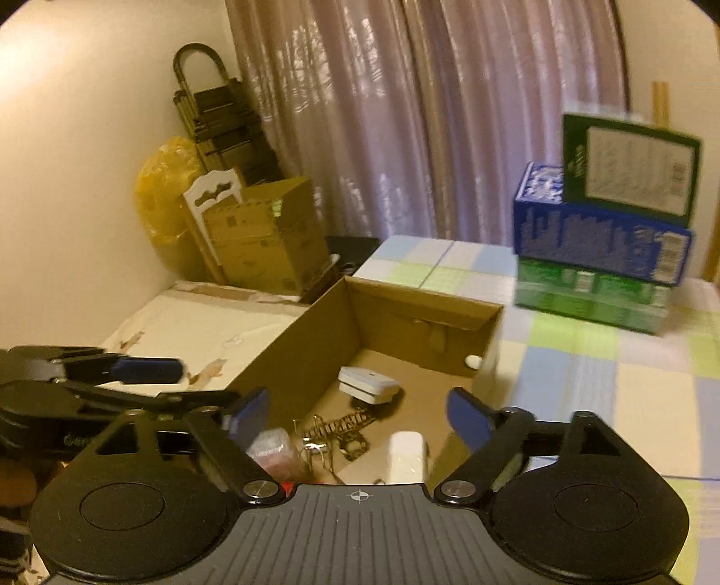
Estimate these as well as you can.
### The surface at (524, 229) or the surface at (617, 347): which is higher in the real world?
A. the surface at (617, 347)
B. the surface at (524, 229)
B

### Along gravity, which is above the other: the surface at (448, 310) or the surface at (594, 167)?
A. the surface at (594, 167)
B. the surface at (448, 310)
A

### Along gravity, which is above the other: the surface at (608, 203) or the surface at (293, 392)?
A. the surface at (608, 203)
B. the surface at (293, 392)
A

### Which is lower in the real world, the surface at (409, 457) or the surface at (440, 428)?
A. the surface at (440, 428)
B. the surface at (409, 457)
A

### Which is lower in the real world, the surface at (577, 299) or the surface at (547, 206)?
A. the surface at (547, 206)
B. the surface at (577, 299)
B

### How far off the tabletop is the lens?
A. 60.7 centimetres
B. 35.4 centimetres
B

